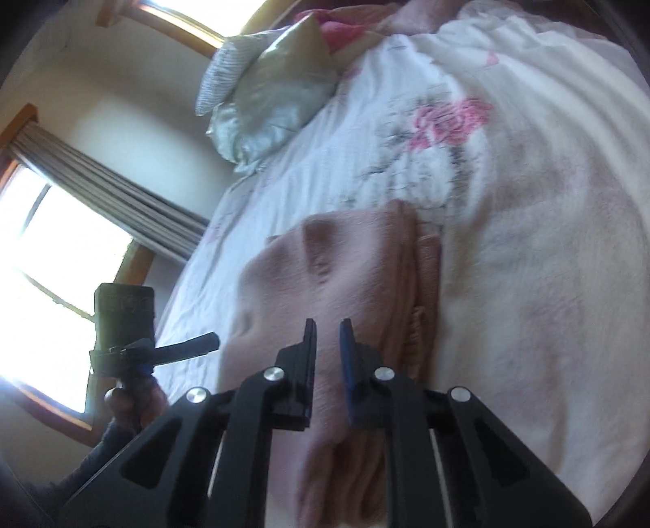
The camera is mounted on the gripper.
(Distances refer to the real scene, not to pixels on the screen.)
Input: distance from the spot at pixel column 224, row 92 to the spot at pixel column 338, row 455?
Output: About 1118 mm, straight-line.
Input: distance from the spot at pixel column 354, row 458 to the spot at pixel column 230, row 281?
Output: About 461 mm, straight-line.
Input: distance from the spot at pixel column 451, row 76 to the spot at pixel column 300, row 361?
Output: About 403 mm, straight-line.
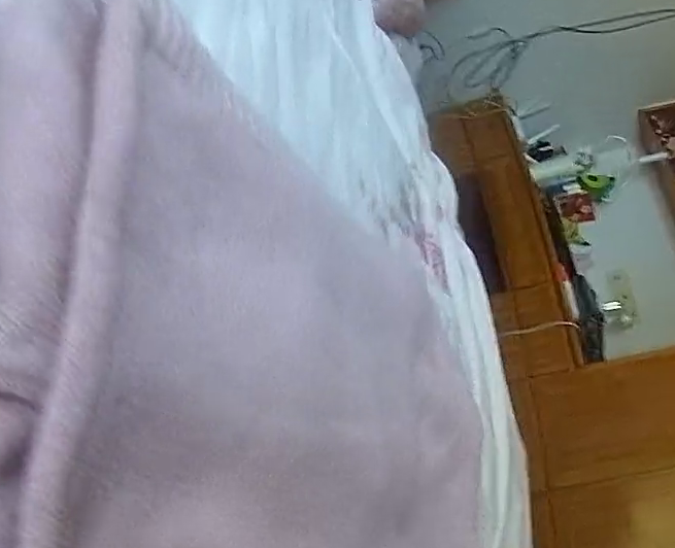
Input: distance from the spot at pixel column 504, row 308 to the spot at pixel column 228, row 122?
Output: About 1956 mm, straight-line.
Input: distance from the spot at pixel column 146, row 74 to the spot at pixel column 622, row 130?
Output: About 2989 mm, straight-line.
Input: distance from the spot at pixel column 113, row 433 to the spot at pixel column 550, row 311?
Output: About 2063 mm, straight-line.
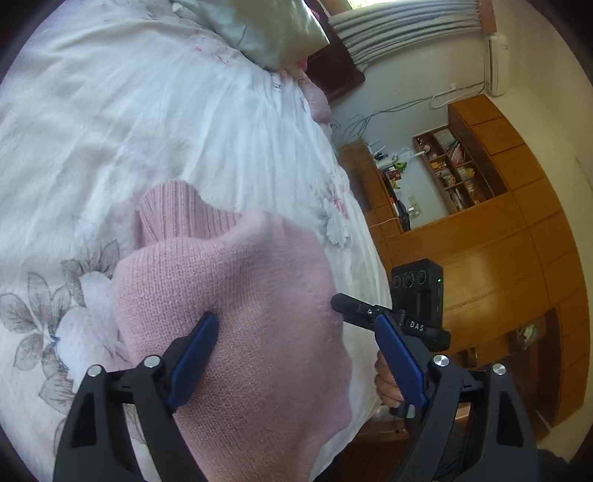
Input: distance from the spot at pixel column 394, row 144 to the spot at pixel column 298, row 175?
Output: About 2595 mm, straight-line.
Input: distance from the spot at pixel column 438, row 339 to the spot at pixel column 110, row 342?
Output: About 309 mm, straight-line.
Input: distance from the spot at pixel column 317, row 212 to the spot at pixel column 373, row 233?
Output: About 1675 mm, straight-line.
